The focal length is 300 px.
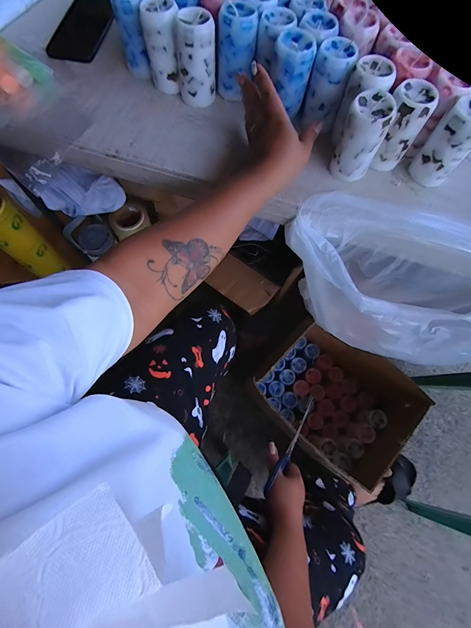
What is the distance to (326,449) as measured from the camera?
2.666ft

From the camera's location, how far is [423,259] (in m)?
0.42

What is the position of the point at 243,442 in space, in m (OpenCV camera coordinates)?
(0.026, 0.437, 1.031)

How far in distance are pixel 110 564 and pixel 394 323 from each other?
1.418 ft

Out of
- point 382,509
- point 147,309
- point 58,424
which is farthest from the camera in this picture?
point 382,509

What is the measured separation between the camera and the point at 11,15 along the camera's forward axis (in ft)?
1.65

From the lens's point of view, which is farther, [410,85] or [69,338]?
[410,85]

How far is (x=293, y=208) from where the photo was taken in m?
0.41

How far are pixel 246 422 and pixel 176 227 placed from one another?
859mm

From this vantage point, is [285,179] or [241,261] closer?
[285,179]

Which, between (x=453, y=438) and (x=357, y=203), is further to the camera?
(x=453, y=438)

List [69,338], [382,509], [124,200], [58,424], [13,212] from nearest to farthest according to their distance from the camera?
[58,424] → [69,338] → [13,212] → [124,200] → [382,509]

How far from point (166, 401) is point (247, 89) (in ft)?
1.47

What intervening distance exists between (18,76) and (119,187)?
15.46 inches

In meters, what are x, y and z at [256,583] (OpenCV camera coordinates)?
(0.016, 0.203, 0.227)

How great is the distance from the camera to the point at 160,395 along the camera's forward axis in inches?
18.38

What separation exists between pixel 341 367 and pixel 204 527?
842 millimetres

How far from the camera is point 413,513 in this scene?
0.93m

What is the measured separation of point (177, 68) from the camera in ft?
1.41

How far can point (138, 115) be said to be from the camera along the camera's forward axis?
443 millimetres

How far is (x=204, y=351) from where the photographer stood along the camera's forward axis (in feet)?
1.78

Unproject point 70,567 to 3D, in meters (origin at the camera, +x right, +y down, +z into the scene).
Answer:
(-0.056, 0.086, 0.103)

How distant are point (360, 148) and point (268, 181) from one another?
118 mm
